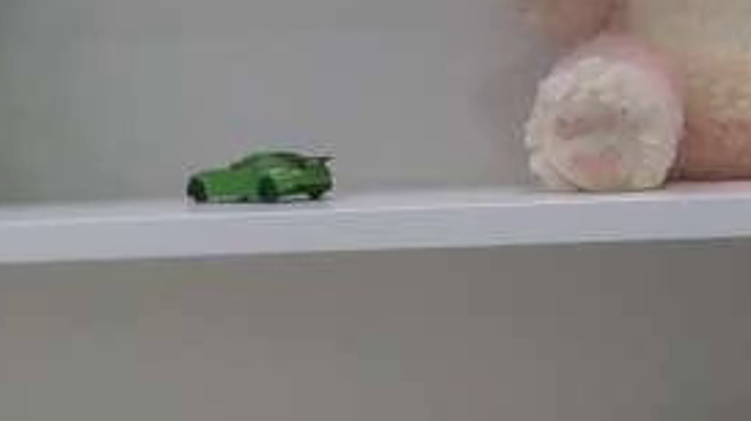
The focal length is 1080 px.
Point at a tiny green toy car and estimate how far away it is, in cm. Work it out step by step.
Location: (270, 174)
Edges: (193, 177), (331, 177)
Apparent size = 331 - 193 = 138 px
True size ≈ 7.4 cm
Depth = focal length × true size / apparent size = 1080 × 7.4 / 138 = 57.9 cm
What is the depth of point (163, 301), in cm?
72.2
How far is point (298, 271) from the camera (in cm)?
71.3
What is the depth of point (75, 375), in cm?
73.4
